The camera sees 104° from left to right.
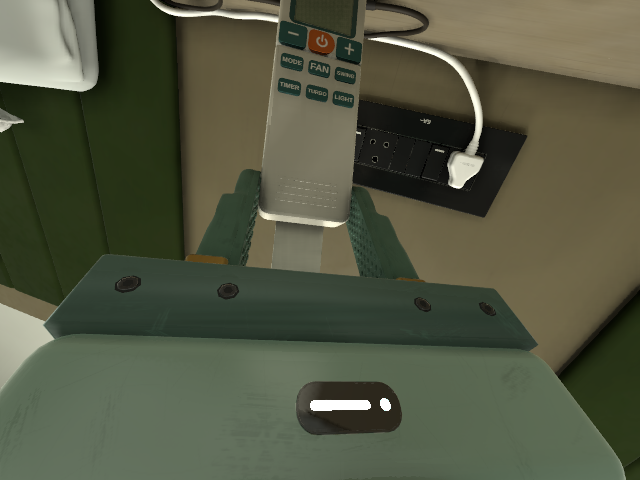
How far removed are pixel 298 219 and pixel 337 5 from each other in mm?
132

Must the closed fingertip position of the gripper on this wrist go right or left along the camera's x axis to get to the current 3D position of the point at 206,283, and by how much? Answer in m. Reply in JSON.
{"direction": "left", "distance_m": 0.018}

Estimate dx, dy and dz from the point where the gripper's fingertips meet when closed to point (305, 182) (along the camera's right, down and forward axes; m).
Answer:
(0.001, -0.004, -0.011)

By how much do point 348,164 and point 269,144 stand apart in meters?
0.04

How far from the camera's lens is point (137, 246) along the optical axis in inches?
20.37

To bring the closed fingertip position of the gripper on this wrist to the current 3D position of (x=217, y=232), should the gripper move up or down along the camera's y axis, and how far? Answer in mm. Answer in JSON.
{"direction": "down", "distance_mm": 25}

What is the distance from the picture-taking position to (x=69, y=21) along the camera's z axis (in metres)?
0.31

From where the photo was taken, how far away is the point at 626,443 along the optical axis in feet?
1.39

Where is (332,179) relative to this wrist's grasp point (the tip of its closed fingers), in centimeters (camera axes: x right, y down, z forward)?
(1.6, -0.6, -0.8)

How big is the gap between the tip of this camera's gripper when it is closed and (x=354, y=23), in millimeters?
108

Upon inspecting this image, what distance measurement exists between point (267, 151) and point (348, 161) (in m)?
0.05

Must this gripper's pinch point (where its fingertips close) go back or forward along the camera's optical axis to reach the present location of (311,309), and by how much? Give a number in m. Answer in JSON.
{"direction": "back", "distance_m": 0.091}

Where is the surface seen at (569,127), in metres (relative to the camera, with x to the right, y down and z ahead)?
(0.302, -0.136, 0.304)

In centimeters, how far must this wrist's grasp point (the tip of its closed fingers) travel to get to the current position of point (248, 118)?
30.8

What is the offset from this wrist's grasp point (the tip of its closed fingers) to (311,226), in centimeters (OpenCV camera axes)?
(0.4, 1.9, 0.6)

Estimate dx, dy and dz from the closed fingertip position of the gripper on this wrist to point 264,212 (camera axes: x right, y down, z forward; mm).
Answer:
(-21, 13, -17)

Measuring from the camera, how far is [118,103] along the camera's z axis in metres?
0.40

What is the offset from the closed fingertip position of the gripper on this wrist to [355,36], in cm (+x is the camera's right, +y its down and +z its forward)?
(3.0, -9.6, 0.2)

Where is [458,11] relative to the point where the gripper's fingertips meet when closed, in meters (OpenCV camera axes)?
(0.121, -0.157, 0.053)

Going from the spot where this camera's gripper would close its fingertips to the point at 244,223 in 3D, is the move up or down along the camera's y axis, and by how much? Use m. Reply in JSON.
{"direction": "down", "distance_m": 0.021}
